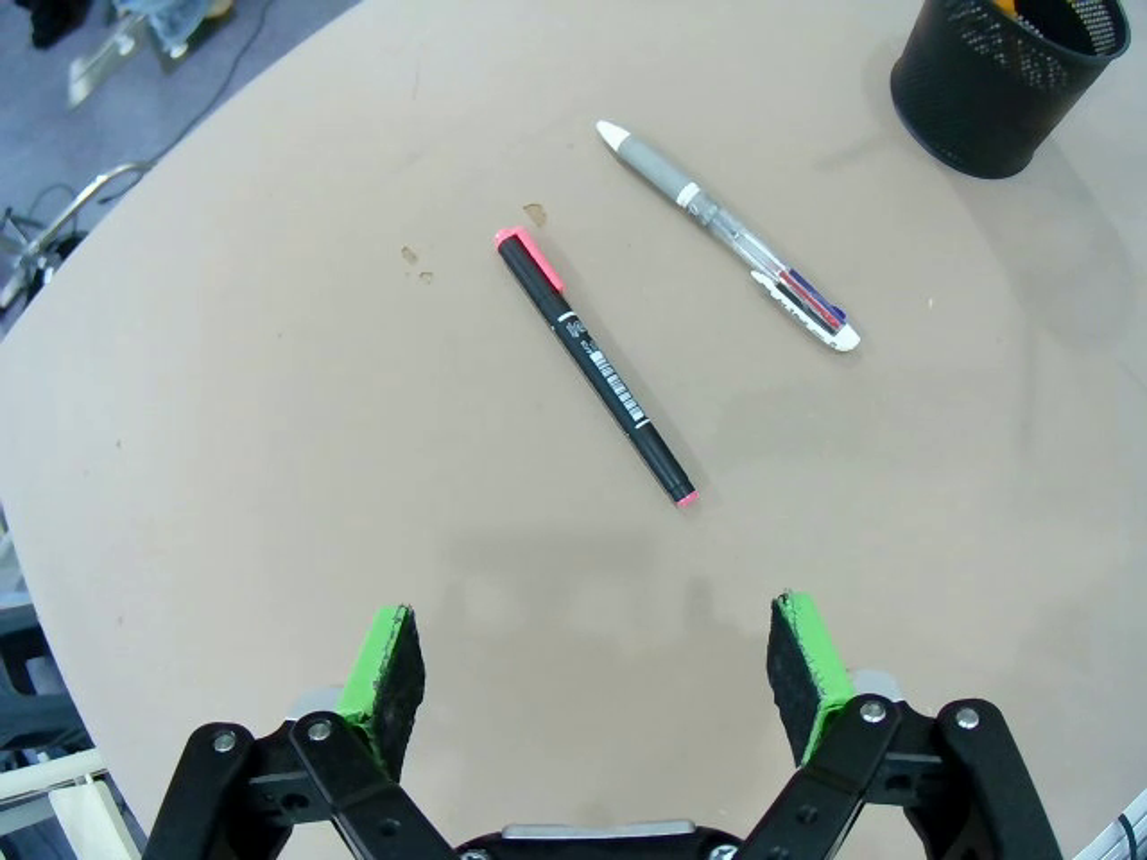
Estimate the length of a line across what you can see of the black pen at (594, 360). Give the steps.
True span ≈ 13.2 cm
Edges: (505, 230), (691, 502)
Apparent span = sqrt((691 - 505)^2 + (502 - 230)^2) = 330 px
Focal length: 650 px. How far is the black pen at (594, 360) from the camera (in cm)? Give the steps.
Depth = focal length * true span / apparent span = 650 * 13.2 / 330 = 26.0 cm
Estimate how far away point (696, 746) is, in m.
0.229
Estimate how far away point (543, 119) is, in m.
0.271
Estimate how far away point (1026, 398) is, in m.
0.224
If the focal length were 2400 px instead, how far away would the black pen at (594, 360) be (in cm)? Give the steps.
Depth = focal length * true span / apparent span = 2400 * 13.2 / 330 = 96.0 cm
